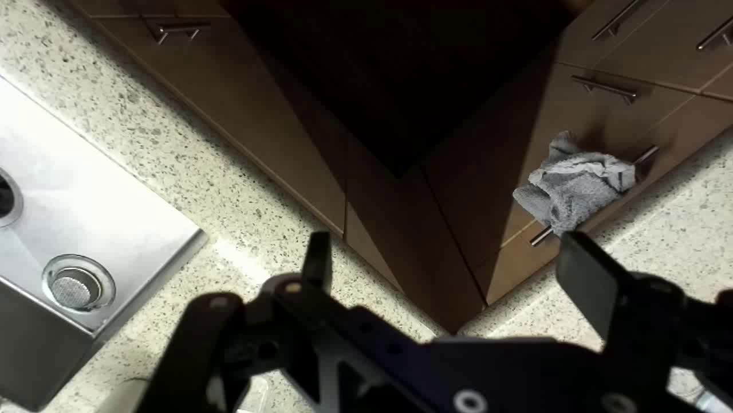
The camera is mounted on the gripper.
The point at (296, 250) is 0 mm above the countertop.
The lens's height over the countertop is 431 mm.
